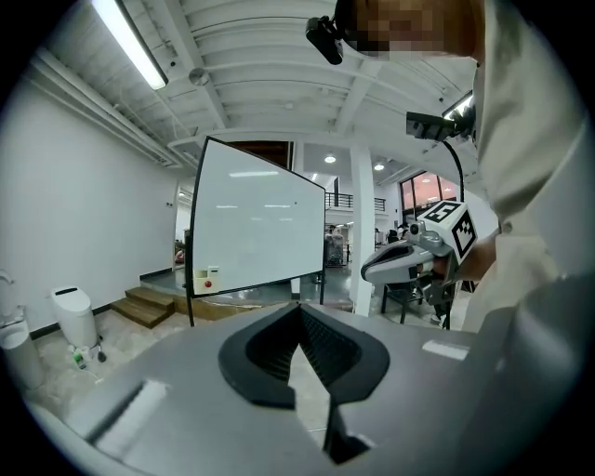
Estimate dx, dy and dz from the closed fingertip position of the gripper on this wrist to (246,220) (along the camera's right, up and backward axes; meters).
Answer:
(-0.330, 0.150, -0.749)

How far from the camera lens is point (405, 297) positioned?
1513 mm

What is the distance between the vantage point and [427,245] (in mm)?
172

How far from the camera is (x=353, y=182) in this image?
1987 mm

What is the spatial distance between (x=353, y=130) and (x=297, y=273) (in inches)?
91.08

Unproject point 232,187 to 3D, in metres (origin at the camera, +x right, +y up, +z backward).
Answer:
(-0.392, 0.295, -0.782)

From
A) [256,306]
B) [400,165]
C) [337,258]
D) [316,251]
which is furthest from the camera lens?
[400,165]

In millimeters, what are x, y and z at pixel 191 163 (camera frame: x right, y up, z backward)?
(-2210, 1513, -2308)

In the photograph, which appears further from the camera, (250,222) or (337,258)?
(337,258)

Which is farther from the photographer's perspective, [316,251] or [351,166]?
[351,166]

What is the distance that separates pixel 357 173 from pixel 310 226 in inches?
49.28

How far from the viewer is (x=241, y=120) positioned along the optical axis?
5.578ft

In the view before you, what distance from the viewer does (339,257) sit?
4.457 metres

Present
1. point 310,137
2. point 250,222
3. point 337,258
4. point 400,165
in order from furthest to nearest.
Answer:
point 400,165 > point 337,258 > point 310,137 > point 250,222

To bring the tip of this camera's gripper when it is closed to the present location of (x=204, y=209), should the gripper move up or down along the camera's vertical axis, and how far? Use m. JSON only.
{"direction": "up", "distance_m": 0.195}

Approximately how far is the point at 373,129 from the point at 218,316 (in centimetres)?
369.5

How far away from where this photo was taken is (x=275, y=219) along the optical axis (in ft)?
3.371

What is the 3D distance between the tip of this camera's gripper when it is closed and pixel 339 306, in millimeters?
1981

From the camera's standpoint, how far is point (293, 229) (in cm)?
116.2

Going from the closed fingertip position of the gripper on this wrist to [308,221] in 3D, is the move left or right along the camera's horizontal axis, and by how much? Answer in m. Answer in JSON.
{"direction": "right", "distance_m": 0.090}

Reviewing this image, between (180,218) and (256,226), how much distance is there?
437.6 cm

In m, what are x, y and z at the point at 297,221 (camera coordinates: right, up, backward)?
(0.002, 0.123, -1.203)

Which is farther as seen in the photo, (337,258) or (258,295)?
(337,258)

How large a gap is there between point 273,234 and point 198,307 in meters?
1.655

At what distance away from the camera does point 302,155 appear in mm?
2082

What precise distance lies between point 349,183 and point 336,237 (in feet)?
12.670

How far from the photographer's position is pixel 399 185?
260.85 inches
